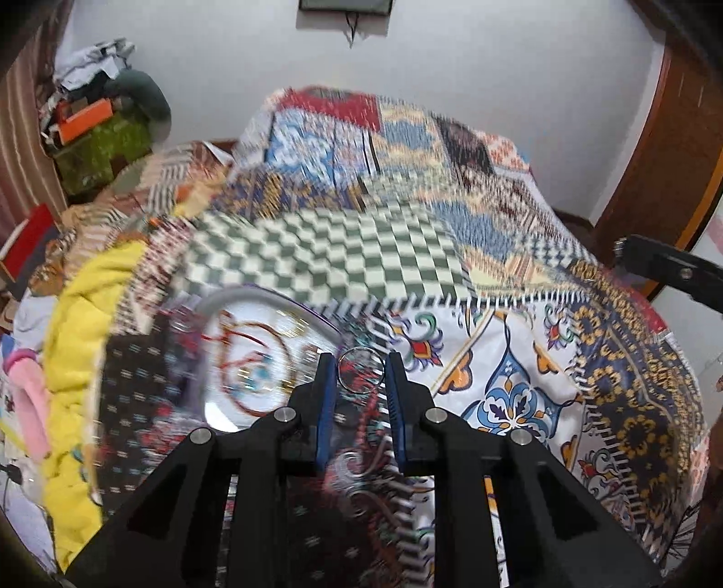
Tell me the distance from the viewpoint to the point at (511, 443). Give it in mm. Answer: Approximately 63 mm.
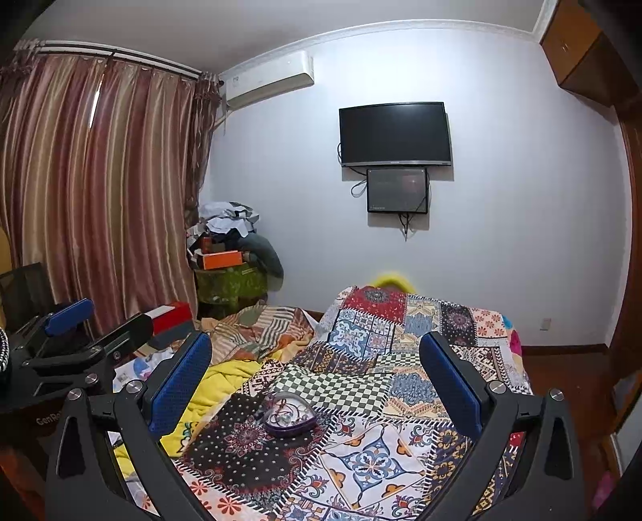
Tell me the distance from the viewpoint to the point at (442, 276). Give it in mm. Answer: Approximately 1490 mm.
